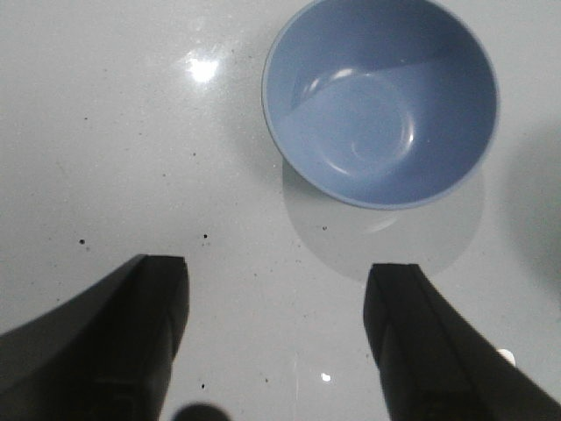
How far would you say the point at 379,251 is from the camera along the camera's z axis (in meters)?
0.28

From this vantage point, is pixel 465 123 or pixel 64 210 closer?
pixel 465 123

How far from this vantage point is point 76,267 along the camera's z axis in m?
0.27

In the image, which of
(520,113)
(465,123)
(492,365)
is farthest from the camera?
(520,113)

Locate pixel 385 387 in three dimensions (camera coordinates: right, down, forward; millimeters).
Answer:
(23, 43, 96)

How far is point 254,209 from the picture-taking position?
0.28 meters

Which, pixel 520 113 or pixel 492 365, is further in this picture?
pixel 520 113

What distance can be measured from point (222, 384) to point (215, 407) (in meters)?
0.01

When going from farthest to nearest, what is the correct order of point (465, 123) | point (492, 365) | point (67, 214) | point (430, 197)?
point (67, 214), point (465, 123), point (430, 197), point (492, 365)

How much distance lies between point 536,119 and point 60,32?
345 millimetres

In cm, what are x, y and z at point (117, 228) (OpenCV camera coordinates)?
(-10.6, 2.4, 28.0)

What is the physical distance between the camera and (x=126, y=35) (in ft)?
1.03

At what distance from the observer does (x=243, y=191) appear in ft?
0.94

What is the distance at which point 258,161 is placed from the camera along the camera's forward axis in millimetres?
293

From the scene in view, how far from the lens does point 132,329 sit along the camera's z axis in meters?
0.09

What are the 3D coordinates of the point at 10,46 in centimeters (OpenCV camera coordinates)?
(-19.4, -10.4, 31.0)

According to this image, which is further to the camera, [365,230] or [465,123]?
[365,230]

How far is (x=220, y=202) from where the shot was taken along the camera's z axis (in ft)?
0.94

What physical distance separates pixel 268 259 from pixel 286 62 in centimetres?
12.4

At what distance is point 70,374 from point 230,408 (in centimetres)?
21.1

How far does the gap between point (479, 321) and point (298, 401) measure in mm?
122

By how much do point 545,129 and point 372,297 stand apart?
26.1cm

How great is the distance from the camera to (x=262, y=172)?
291mm
